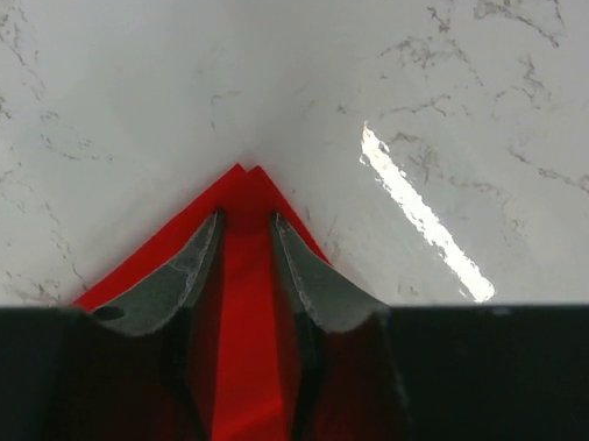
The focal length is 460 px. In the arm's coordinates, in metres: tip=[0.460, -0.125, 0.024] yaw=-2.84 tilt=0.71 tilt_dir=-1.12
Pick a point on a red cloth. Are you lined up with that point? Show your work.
Red cloth: at (249, 391)
Spot straight below the gripper: (249, 218)
Offset right in the image ~ -0.001 m
Offset up in the image ~ -0.069 m
Image right, in the arm's axes = (cos(yaw), sin(yaw)) = (cos(-2.84), sin(-2.84)) = (-0.955, -0.297)
Image up, in the arm's axes = (-sin(yaw), cos(yaw)) = (0.297, -0.955)
Move = offset right * image right + offset up * image up = -0.001 * (-0.955, -0.297) + (-0.069) * (0.297, -0.955) = (-0.020, 0.066) m
Target = tip + move = (0.460, -0.125) + (-0.020, 0.066) = (0.440, -0.059) m
Length of the move = sqrt((-0.020)**2 + 0.066**2) = 0.069 m
Lined up (within 0.02 m)? 0.069 >= 0.02, so no
